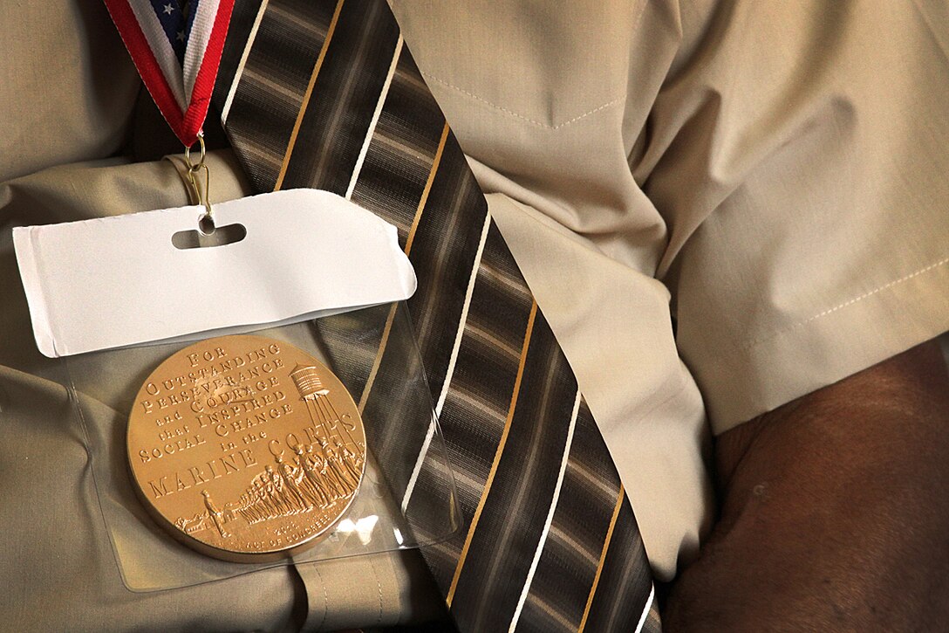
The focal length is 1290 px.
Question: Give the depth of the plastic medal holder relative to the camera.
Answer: about 40.0 centimeters

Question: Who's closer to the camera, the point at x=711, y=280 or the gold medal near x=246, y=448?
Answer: the gold medal near x=246, y=448

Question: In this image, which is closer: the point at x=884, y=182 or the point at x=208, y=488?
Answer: the point at x=208, y=488

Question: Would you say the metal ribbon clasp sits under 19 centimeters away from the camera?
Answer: no

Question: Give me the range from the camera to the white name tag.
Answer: about 41.3 centimeters

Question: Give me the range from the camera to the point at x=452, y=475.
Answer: about 43.2 centimeters

